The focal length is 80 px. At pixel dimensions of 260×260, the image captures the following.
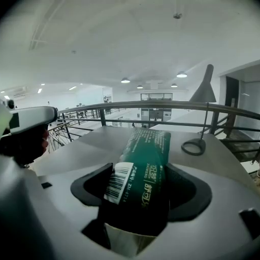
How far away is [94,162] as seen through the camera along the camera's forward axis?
39.1 cm

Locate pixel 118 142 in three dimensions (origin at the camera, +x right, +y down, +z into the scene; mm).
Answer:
(-81, 96, 567)

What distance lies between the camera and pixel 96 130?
83.9cm

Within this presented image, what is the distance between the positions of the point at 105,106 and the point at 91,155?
72.5 centimetres

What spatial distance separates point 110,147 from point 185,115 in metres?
2.220

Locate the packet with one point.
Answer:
[146,152]

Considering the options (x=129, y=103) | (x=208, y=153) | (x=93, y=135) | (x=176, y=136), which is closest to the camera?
(x=208, y=153)

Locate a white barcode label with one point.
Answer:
(119, 182)

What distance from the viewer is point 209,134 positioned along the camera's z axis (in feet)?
1.611

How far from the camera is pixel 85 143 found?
58.0cm

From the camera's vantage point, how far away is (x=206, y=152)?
0.328 m

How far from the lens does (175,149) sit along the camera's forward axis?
16.61 inches

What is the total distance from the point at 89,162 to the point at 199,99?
0.650 metres

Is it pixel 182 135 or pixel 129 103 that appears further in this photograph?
pixel 129 103

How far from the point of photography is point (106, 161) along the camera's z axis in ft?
1.285

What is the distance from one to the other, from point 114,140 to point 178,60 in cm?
543.4

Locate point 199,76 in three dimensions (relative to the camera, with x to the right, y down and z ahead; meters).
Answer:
(3.708, -2.956, 2.649)

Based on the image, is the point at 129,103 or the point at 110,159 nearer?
the point at 110,159

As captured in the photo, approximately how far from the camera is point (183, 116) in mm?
1869
